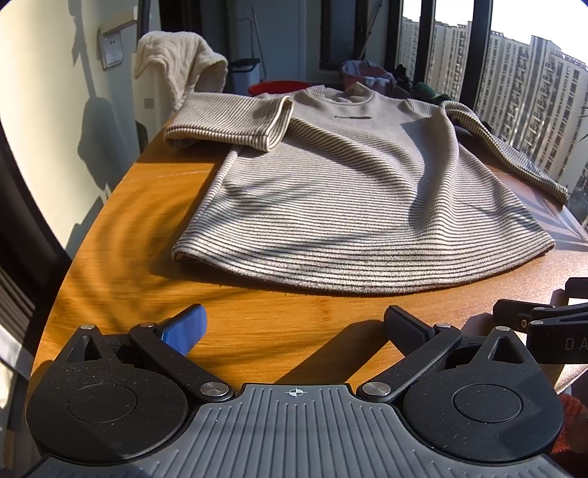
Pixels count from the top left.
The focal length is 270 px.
Question: Using depth, how far is the wooden table @ (128, 235) from the beige striped long-sleeve sweater @ (352, 191)?
Options: 2.4 cm | 19.9 cm | 9.9 cm | 4.9 cm
Answer: 19.9 cm

Question: Say how much deeper the cream towel @ (176, 70) sits than pixel (501, 202).
Options: 19.3 cm | 40.9 cm
Answer: 19.3 cm

Question: From where this photo was taken, how far away is the red basin @ (279, 86)?
Options: 87.0 cm | 133.5 cm | 204.9 cm | 56.7 cm
Answer: 133.5 cm

Question: Guess how far the wooden table @ (128, 235) is from the lens.
Options: 38.9 cm | 20.4 cm
Answer: 20.4 cm

Question: What's the z-distance of the beige striped long-sleeve sweater @ (352, 191) from the camera?
Options: 23.7 cm | 48.7 cm
Answer: 23.7 cm

Question: what's the real distance the red basin @ (279, 86) to the cream towel @ (176, 70)
Options: 106.5 cm | 420.5 cm | 211.6 cm | 53.6 cm
Answer: 106.5 cm

Question: distance camera pixel (94, 147)
Options: 35.5 cm | 50.5 cm
Answer: 50.5 cm

